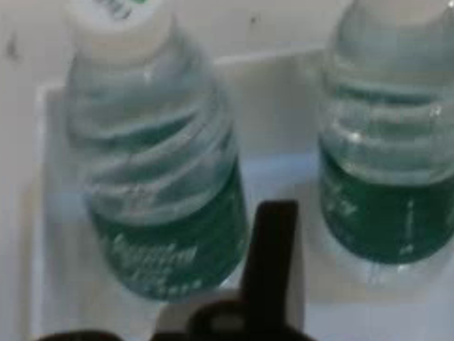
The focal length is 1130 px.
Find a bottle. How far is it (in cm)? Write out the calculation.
Location: (154, 154)
Edges: (68, 144), (229, 116)
Size in the image = √((229 - 68)² + (144 - 116)²) = 163 px
True size ≈ 5.6 cm
Distance from the camera = focal length · true size / size in the image = 1130 · 5.6 / 163 = 38.8 cm
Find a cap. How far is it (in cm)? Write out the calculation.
Location: (121, 14)
Edges: (68, 12), (171, 12)
Size in the image = 171 - 68 = 103 px
True size ≈ 3.1 cm
Distance from the camera = focal length · true size / size in the image = 1130 · 3.1 / 103 = 34.0 cm
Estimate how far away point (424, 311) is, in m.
0.484
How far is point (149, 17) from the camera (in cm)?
34.6
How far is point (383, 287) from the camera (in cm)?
49.1
